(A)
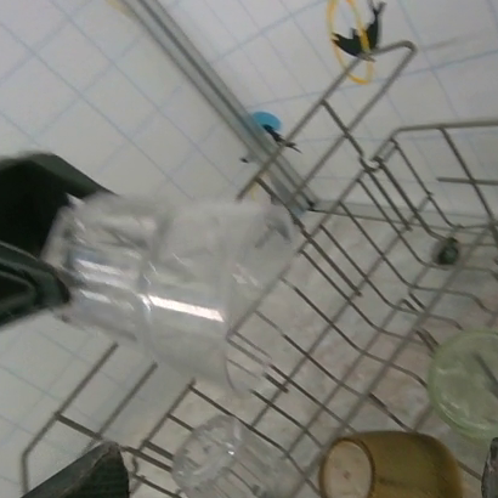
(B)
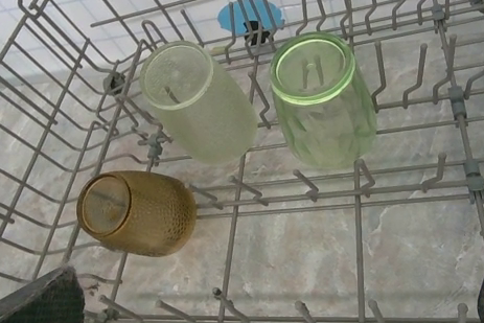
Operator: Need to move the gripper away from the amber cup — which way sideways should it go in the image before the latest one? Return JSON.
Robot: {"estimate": "left"}
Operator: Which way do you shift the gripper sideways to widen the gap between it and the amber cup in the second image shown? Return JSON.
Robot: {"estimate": "right"}
